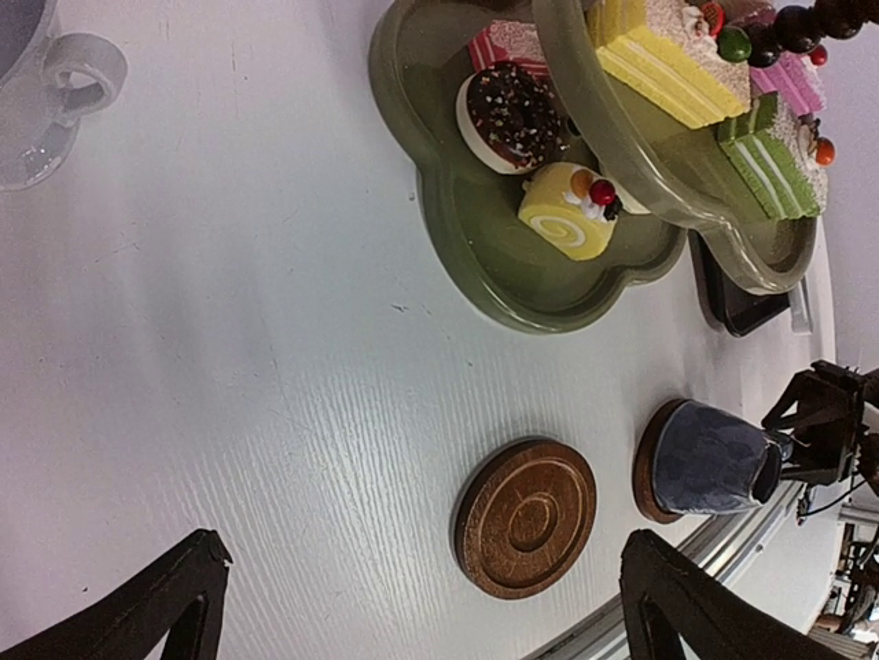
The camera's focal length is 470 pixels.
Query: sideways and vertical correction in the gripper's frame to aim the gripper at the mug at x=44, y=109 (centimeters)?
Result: Left: 14.7 cm / up: 10.8 cm
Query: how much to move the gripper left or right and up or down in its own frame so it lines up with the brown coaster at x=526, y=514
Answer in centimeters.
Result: Right: 6.4 cm / down: 14.2 cm
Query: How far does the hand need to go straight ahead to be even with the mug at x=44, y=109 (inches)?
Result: 3.4 in
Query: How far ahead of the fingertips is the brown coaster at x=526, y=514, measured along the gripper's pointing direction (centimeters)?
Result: 13.7 cm
